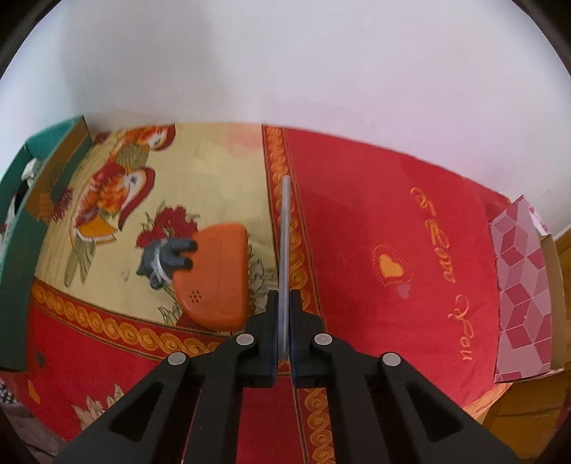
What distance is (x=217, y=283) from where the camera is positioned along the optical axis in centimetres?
12.4

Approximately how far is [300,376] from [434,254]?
226 mm

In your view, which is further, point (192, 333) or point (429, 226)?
point (429, 226)

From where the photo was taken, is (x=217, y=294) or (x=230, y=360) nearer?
(x=230, y=360)

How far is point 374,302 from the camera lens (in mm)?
176

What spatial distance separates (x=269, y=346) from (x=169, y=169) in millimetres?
211

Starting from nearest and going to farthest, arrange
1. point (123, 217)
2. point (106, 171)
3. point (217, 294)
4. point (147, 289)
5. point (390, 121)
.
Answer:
point (217, 294), point (147, 289), point (123, 217), point (106, 171), point (390, 121)

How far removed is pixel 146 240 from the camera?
0.17 metres

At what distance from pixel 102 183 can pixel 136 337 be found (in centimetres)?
17.9

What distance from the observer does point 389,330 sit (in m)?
0.17

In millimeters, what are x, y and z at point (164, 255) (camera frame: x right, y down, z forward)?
(-77, 10, 125)

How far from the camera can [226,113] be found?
0.799 feet

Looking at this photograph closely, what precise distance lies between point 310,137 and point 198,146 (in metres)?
0.14

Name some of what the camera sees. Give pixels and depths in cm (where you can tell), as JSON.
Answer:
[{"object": "thin grey card", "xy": [286, 232]}, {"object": "grey plug", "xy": [168, 259], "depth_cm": 12.4}, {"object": "pink patterned box", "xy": [521, 293]}, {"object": "teal box", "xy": [14, 232]}]

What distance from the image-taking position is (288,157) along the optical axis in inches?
9.45

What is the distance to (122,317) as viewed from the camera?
13.2cm

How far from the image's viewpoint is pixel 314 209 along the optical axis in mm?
211

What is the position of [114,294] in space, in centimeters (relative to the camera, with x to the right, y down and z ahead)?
(-14.2, 4.5, 13.9)
